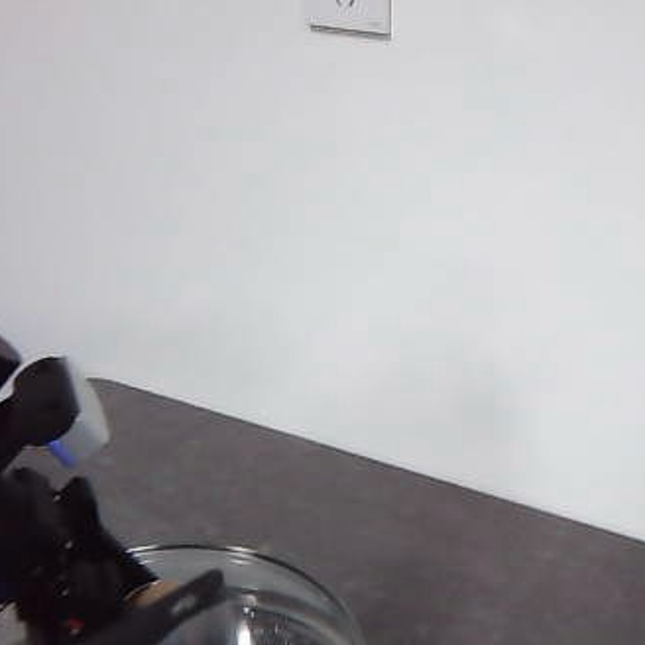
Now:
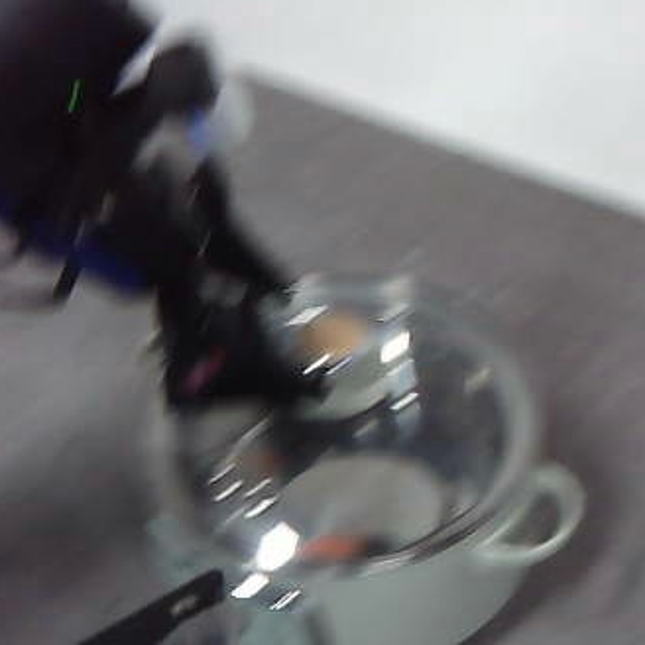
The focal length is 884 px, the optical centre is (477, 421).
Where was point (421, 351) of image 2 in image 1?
[270, 644]
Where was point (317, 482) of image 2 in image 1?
out of view
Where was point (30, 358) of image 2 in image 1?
out of view
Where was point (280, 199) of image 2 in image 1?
[132, 496]
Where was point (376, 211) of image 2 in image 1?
[228, 503]
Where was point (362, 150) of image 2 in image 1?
[216, 446]
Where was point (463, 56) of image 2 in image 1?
[311, 364]
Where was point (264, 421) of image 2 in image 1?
out of view
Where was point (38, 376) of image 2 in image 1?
out of view
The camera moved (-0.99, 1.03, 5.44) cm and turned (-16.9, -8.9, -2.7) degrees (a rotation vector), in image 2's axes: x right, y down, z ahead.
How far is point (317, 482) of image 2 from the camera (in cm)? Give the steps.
Match in image 1: out of view, so can't triangulate
Depth ≈ 63.2 cm
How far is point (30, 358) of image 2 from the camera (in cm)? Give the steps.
Match in image 1: out of view, so can't triangulate
Depth ≈ 74.2 cm
